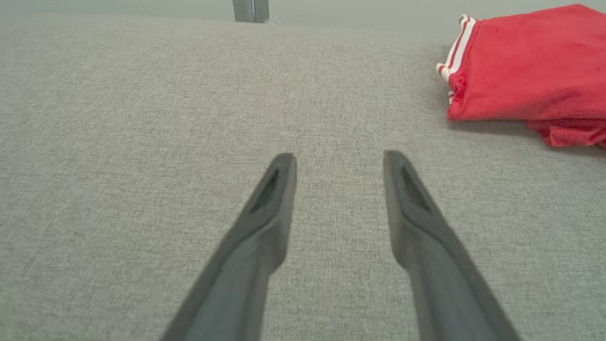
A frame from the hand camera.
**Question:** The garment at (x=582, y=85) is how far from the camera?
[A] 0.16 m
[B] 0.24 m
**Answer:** B

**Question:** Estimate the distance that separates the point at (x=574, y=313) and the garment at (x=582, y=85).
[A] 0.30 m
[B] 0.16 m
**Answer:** B

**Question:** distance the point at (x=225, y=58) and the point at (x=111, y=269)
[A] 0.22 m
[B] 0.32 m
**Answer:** A

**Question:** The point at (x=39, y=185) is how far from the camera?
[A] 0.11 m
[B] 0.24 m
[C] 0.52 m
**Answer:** B

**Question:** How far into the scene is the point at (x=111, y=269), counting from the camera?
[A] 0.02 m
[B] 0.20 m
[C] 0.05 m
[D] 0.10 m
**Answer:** B

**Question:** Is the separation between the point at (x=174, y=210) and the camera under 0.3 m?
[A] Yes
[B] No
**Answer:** A

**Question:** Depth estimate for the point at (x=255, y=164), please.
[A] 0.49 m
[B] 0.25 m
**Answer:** B

